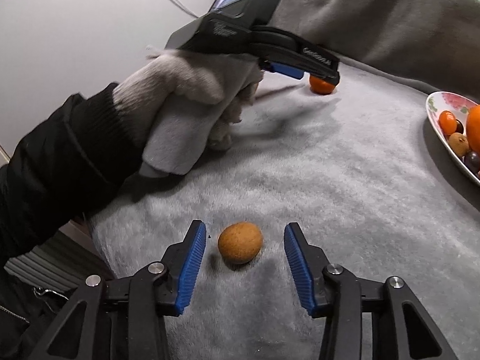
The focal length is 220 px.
1. What distance is the brown kiwi-like fruit from the camera at in cm? No need to be exact. Format: JSON
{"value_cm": 12}
2. Across, is the brown kiwi-like fruit bigger than 6 cm? Format: JSON
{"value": false}
